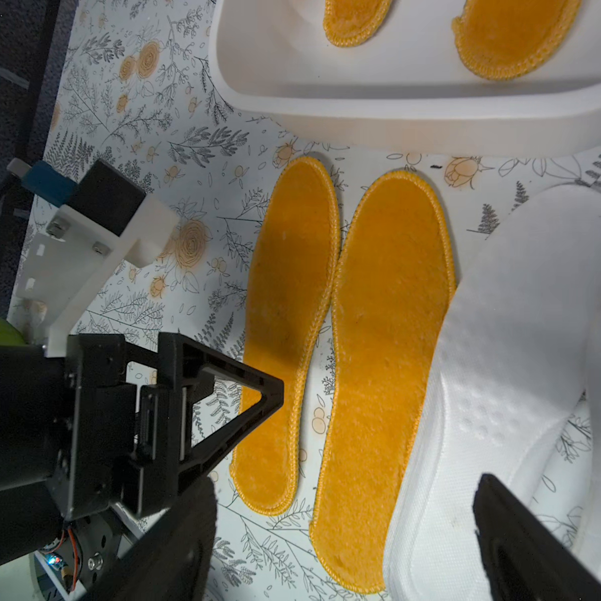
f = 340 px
1. If you swept your gaze across the photo from one side edge to the other, which edge, left or right, should you start from to reach the fuzzy orange foot-shaped insole @ (395, 268) as early as possible?
right
2. Would the white insole @ (506, 382) survive a crop that discards everything to the left of the gripper?
yes
3. With the origin at the white insole @ (506, 382) and x increasing to the left in the image, is the fuzzy orange foot-shaped insole @ (395, 268)'s x coordinate positive or negative?
positive
4. Because of the inner orange insole @ (509, 34), which side of the frame is the risky lane, left or right?
right
5. Someone directly in front of the camera, looking back at it, wants to face the inner orange insole @ (509, 34). Should they turn right or left?
left
